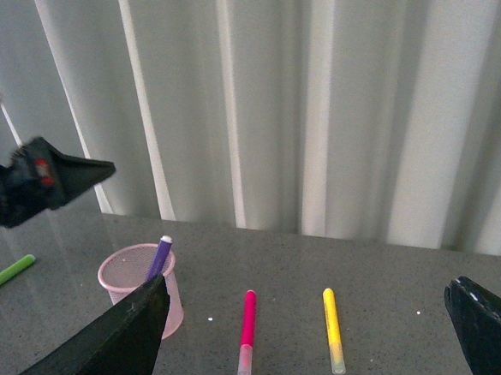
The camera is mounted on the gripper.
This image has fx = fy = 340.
Which direction, left or right as seen in the image, should the purple pen located at (160, 258) be nudged to get it closer to the pink pen located at (248, 329)?
right
Sweeping across the picture rightward, which of the pink pen located at (248, 329) or the purple pen located at (160, 258) gets touched first?
the purple pen
